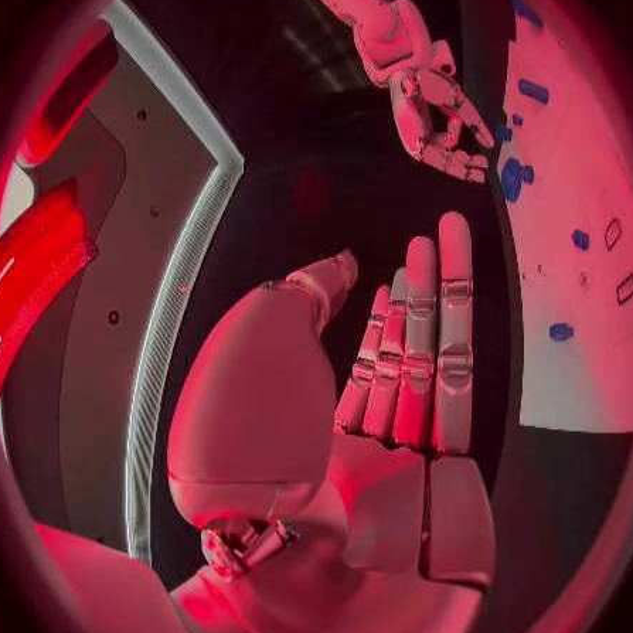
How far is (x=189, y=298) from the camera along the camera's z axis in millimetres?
1246

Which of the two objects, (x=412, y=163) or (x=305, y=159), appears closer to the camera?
(x=412, y=163)

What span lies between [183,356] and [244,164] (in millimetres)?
1585

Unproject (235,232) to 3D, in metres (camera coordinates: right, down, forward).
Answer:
(-0.582, -0.482, 1.260)

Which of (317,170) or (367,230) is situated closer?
(367,230)

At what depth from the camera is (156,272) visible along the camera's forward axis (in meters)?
1.083

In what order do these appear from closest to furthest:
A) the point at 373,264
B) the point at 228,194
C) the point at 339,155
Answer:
the point at 373,264 < the point at 339,155 < the point at 228,194

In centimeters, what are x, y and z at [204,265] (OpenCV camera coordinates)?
(-88.1, -32.2, 134.0)

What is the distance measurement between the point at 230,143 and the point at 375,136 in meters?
1.576

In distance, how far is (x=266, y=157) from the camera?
146.0 cm

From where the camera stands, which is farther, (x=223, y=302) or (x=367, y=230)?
(x=223, y=302)

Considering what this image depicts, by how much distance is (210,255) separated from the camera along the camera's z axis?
4.408 ft

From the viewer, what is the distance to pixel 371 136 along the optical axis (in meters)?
0.941

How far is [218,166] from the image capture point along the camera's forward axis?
59.89 inches

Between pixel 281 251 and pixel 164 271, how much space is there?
3.090 ft

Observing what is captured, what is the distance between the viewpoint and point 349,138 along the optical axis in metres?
1.026

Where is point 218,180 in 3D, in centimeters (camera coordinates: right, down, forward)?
(-93.1, -103.0, 150.9)

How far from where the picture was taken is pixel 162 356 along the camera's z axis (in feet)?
3.454

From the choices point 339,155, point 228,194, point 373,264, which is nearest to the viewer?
point 373,264

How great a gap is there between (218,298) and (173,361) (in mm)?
549

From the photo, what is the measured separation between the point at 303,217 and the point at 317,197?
0.399 ft

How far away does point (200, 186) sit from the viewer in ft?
4.581

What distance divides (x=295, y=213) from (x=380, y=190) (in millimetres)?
475
